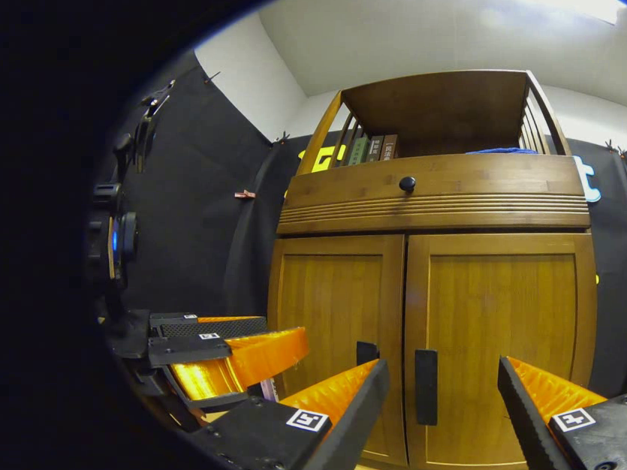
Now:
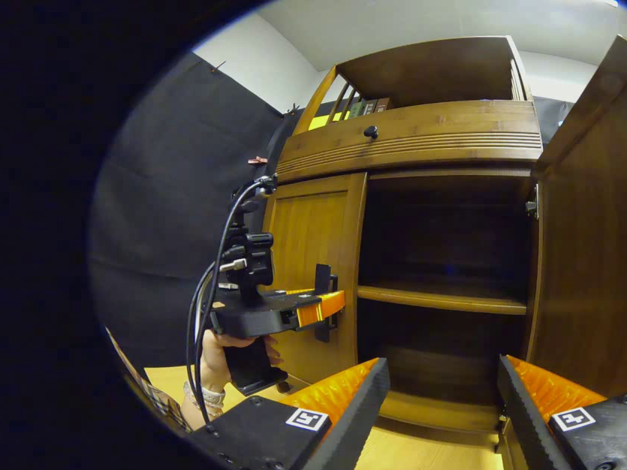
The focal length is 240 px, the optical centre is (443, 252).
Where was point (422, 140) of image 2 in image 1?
[469, 199]
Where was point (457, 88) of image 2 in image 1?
[465, 129]
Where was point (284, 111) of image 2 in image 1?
[273, 139]
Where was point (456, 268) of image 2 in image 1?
hidden
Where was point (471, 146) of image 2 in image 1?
[523, 210]
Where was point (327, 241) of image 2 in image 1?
[360, 314]
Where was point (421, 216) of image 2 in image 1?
hidden
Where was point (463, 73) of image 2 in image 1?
[474, 113]
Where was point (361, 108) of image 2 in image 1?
[366, 145]
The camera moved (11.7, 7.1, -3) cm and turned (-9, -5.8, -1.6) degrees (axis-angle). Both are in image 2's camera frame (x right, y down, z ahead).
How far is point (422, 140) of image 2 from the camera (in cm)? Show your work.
Match in image 1: (469, 199)
Lens distortion: too large to triangulate
Depth by eye ≈ 37.4 cm
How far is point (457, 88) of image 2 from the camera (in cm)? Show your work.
Match in image 1: (465, 129)
Lens distortion: too large to triangulate
Depth by eye ≈ 70.2 cm
